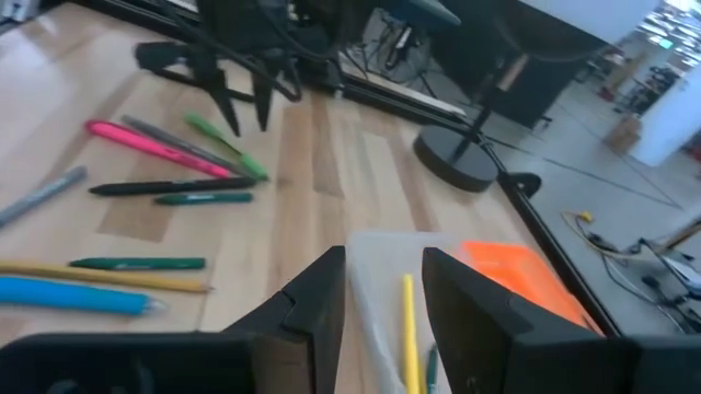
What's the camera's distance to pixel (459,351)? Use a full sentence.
The camera is separated from pixel (459,351) by 7.9cm.
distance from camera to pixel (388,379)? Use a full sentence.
Pixel (388,379) has a depth from the camera of 25.2cm.
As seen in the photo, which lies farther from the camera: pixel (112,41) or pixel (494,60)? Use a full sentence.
Of pixel (112,41) and pixel (494,60), the more distant from the viewpoint is pixel (494,60).
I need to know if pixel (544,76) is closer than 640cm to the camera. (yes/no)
yes
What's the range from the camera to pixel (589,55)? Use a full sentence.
The camera's distance to pixel (589,55) comes out to 45.7cm.
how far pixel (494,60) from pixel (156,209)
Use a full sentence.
Measured point to point, pixel (494,60) and pixel (156,209) are 406.4cm apart.
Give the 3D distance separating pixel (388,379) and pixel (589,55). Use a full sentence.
The estimated distance from pixel (589,55) to pixel (388,379) is 47.0cm.
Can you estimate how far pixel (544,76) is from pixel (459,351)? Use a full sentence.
From pixel (459,351) to pixel (544,76) it is 440.8cm.
